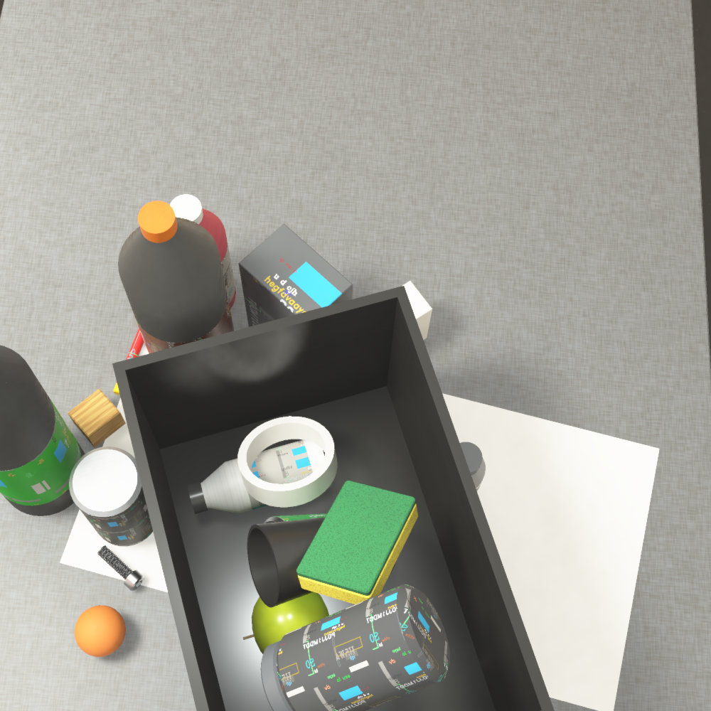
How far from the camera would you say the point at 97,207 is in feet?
4.276

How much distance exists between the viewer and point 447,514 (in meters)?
1.071

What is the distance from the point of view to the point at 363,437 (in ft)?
3.945

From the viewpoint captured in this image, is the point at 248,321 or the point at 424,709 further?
the point at 248,321

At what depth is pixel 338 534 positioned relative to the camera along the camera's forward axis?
0.975m

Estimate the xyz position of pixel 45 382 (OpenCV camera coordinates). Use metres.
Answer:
(-0.322, 0.029, 1.223)

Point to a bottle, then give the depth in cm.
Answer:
(173, 279), 98.5 cm

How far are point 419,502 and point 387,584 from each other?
3.50 inches

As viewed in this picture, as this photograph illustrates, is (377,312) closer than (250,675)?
Yes

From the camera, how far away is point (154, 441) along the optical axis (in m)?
1.141

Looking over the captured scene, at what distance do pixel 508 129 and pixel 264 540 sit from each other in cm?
59.5

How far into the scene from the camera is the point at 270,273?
110.4 cm

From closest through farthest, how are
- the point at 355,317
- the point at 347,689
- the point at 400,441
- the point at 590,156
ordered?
the point at 347,689, the point at 355,317, the point at 400,441, the point at 590,156

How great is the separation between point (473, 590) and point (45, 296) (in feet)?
1.834

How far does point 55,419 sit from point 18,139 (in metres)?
0.433

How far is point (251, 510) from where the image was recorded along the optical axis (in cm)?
117.1

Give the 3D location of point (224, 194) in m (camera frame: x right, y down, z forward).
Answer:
(-0.147, -0.180, 1.312)

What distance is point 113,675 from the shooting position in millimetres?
1111

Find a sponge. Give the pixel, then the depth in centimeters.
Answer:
(357, 543), 96.6 centimeters
